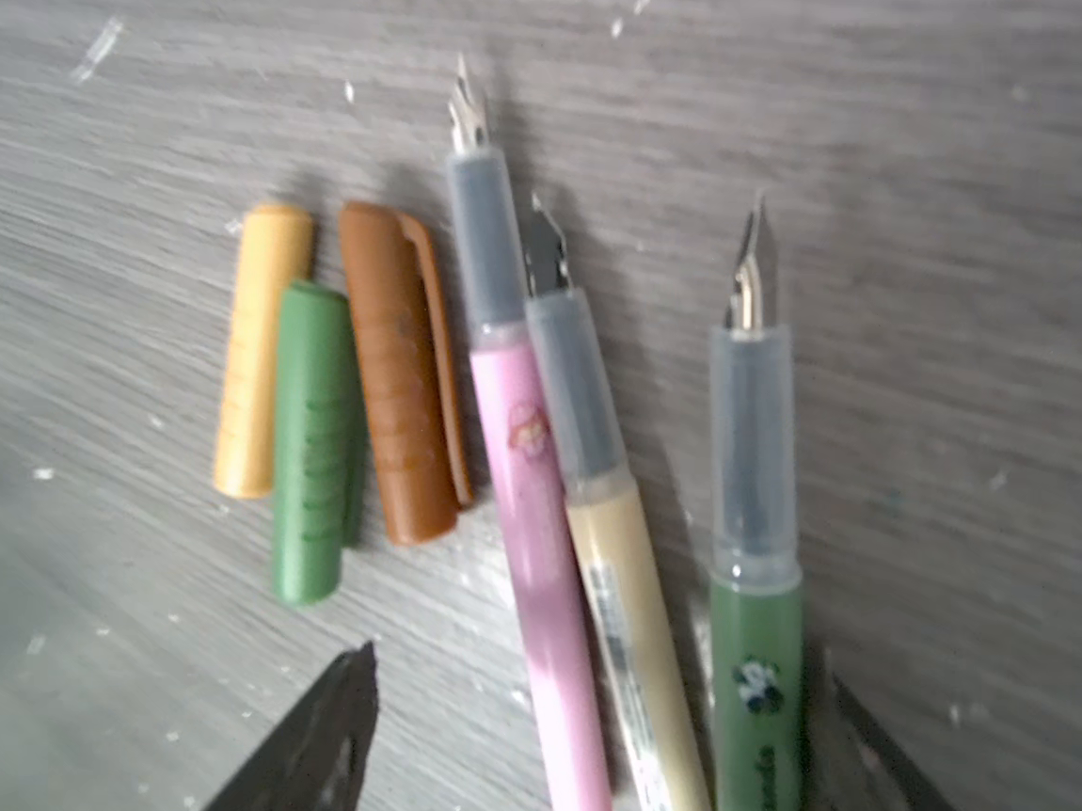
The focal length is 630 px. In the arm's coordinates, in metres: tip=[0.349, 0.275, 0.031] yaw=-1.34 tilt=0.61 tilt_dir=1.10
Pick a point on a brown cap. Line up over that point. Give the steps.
Brown cap: pixel (390, 262)
Spot straight below the gripper: (604, 653)
Offset right in the image ≈ -0.041 m
Offset up in the image ≈ 0.059 m
Image right, in the arm's axes = (cos(yaw), sin(yaw)) = (cos(-1.34), sin(-1.34)) = (0.229, -0.973)
Image up, in the arm's axes = (-sin(yaw), cos(yaw)) = (0.973, 0.229)
Move = offset right · image right + offset up · image up = -0.041 · (0.229, -0.973) + 0.059 · (0.973, 0.229) = (0.048, 0.053) m
Goal = tip + move = (0.349, 0.275) + (0.048, 0.053) = (0.397, 0.328) m
Length of the move = √(0.048² + 0.053²) = 0.072 m
Already lined up (within 0.02 m)? 0.072 ≥ 0.02, so no
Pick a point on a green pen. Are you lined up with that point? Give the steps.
Green pen: pixel (761, 772)
Spot straight below the gripper: (604, 653)
Offset right in the image ≈ 0.025 m
Offset up in the image ≈ -0.007 m
Image right, in the arm's axes = (cos(yaw), sin(yaw)) = (cos(-1.34), sin(-1.34)) = (0.229, -0.973)
Image up, in the arm's axes = (-sin(yaw), cos(yaw)) = (0.973, 0.229)
Move = offset right · image right + offset up · image up = 0.025 · (0.229, -0.973) + (-0.007) · (0.973, 0.229) = (-0.001, -0.026) m
Goal = tip + move = (0.349, 0.275) + (-0.001, -0.026) = (0.348, 0.249) m
Length of the move = √((-0.001)² + (-0.026)²) = 0.026 m
Lined up (within 0.02 m)? 0.026 ≥ 0.02, so no
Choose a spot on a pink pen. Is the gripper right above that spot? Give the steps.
Pink pen: pixel (503, 365)
Spot straight below the gripper: (604, 653)
Offset right in the image ≈ -0.018 m
Offset up in the image ≈ 0.043 m
Image right, in the arm's axes = (cos(yaw), sin(yaw)) = (cos(-1.34), sin(-1.34)) = (0.229, -0.973)
Image up, in the arm's axes = (-sin(yaw), cos(yaw)) = (0.973, 0.229)
Move = offset right · image right + offset up · image up = -0.018 · (0.229, -0.973) + 0.043 · (0.973, 0.229) = (0.038, 0.027) m
Goal = tip + move = (0.349, 0.275) + (0.038, 0.027) = (0.387, 0.302) m
Length of the move = √(0.038² + 0.027²) = 0.047 m
Lined up (within 0.02 m)? 0.047 ≥ 0.02, so no
